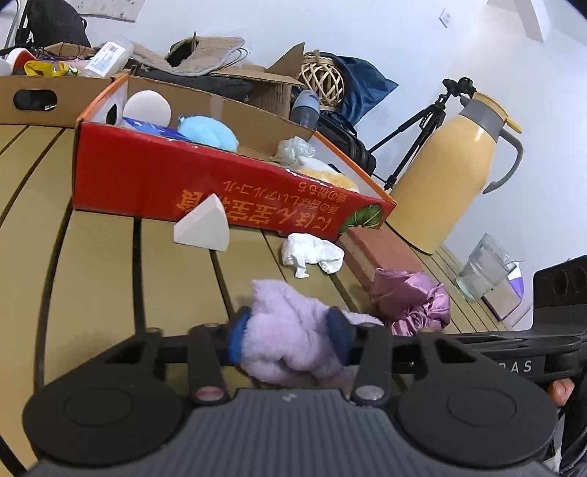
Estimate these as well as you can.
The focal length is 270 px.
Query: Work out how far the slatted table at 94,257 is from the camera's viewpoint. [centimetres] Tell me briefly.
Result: The depth is 14.5 cm.
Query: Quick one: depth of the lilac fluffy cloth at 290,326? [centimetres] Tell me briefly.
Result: It's about 13.8 cm away.
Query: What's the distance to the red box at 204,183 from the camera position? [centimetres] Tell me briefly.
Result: About 19.4 cm from the camera.
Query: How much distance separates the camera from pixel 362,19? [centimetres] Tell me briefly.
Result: Maybe 77.3 cm.
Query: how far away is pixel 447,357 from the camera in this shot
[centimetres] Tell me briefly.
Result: Close to 7.8 cm.
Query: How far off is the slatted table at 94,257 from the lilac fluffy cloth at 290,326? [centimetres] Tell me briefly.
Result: About 13.2 cm, straight-line.
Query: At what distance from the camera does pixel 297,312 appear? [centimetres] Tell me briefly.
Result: 14.8 cm.
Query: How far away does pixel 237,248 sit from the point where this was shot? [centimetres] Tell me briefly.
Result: 22.4 cm, roughly.
